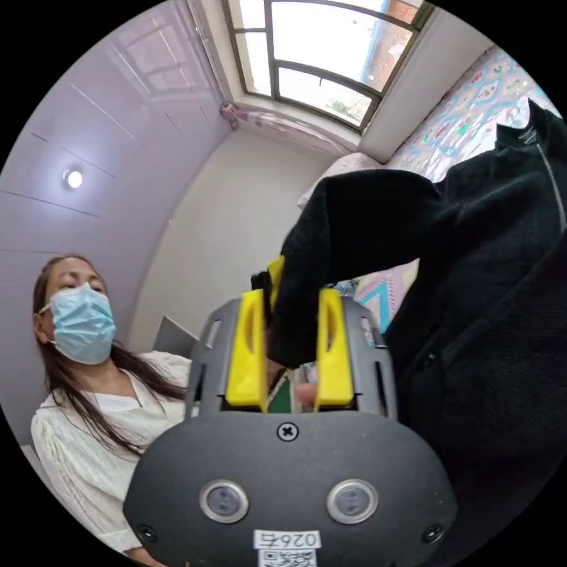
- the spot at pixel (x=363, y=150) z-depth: 171 cm.
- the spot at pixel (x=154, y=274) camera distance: 271 cm.
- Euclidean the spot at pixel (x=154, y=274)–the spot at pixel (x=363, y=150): 362 cm.
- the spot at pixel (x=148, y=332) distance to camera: 284 cm.
